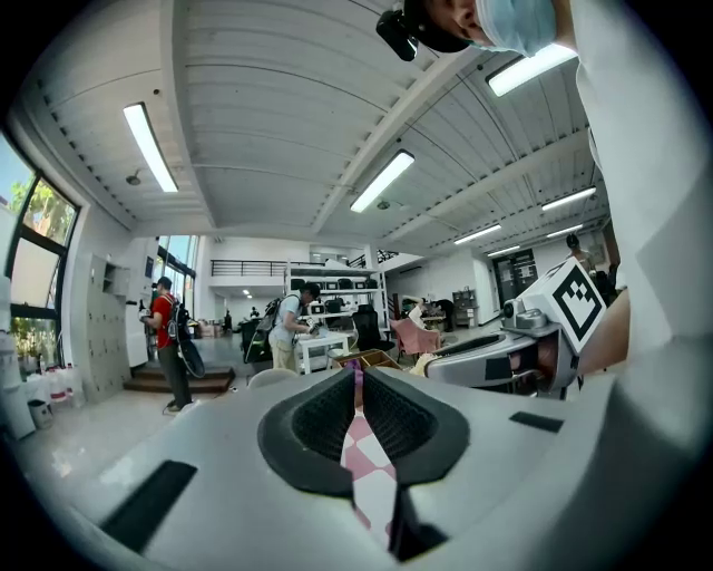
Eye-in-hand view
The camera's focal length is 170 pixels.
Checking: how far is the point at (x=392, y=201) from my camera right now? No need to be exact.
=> Roughly 2.5 meters.
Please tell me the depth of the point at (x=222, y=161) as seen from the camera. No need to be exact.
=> 1.4 meters, roughly.
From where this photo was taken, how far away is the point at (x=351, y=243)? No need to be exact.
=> Estimated at 3.9 meters.
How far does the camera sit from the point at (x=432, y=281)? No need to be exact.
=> The camera is 5.3 meters from the point at (x=432, y=281).
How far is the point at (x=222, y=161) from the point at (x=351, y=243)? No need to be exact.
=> Somewhere around 2.9 meters.
